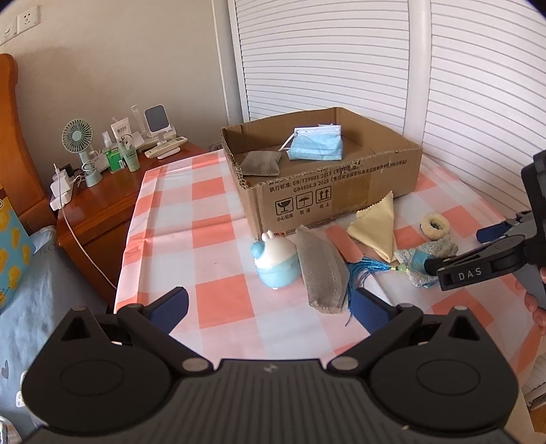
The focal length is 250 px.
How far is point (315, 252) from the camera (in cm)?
23.3
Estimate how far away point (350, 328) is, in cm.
20.9
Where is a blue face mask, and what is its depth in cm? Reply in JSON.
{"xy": [321, 142], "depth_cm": 39.6}
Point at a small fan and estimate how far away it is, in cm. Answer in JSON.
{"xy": [78, 131], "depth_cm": 54.3}
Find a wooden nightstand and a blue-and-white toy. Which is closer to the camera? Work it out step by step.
Wooden nightstand: at (99, 211), depth ≈ 50.9 cm
Blue-and-white toy: at (273, 253), depth ≈ 22.9 cm
Compare the depths: 22.9 < 50.9
Closer to the camera: blue-and-white toy
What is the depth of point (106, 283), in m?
0.583
